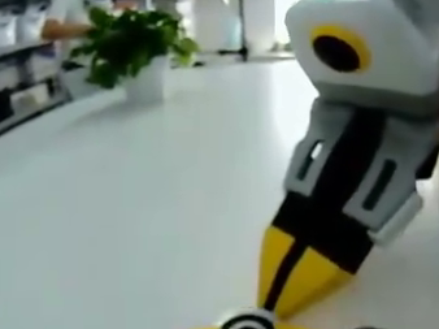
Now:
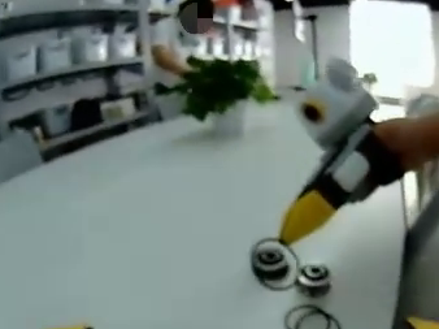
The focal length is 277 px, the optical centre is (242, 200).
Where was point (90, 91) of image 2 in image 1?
[0, 82]
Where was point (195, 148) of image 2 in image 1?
[102, 124]
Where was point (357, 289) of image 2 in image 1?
out of view
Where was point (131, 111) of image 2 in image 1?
[45, 98]
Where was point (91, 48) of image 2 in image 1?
out of view
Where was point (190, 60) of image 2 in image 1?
[92, 15]
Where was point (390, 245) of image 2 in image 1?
[437, 248]
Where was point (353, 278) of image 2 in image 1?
out of view
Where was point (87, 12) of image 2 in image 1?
out of view
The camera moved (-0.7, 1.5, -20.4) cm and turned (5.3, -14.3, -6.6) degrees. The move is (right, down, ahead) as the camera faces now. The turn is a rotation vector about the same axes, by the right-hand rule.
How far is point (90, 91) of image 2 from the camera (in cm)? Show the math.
In image 1: (0, 82)
Lens distortion: too large to triangulate
Depth by eye ≈ 236.5 cm
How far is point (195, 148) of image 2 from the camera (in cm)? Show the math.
In image 1: (102, 124)
Lens distortion: too large to triangulate
Depth by eye ≈ 84.3 cm
